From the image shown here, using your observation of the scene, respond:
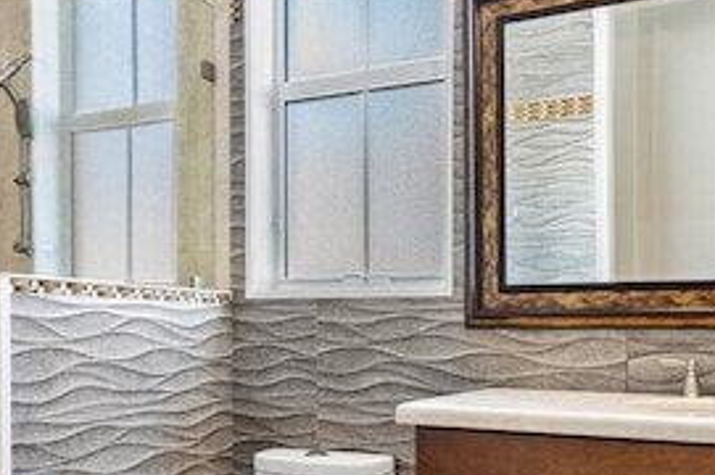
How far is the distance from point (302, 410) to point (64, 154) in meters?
0.97

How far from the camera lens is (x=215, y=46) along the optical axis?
267 centimetres

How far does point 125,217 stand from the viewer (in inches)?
93.9

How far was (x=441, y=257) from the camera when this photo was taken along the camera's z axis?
235cm

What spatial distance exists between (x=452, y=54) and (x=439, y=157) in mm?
273

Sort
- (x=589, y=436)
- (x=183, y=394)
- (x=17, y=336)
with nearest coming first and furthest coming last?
(x=589, y=436), (x=17, y=336), (x=183, y=394)

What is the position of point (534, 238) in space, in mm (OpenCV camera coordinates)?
(450, 11, 2144)

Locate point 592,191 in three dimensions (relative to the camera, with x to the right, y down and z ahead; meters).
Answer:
(0.58, -0.11, 2.10)

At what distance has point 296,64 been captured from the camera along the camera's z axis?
2.68 metres

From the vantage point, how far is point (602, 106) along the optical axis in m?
2.12

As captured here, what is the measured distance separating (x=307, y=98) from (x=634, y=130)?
1.01 m

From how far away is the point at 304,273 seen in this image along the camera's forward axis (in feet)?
8.42

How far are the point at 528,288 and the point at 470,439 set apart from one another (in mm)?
632

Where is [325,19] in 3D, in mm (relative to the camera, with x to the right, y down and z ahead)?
(-97, -647, 2656)

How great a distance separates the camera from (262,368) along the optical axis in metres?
2.48

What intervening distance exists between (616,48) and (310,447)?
1329mm

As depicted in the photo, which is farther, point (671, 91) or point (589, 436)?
point (671, 91)

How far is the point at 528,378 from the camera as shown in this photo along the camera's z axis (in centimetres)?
208

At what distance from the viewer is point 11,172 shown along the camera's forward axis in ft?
7.39

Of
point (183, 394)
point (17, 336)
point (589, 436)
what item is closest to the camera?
point (589, 436)

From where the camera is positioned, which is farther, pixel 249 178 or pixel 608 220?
pixel 249 178

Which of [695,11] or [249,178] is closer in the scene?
[695,11]

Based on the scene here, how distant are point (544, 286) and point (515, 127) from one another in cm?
42
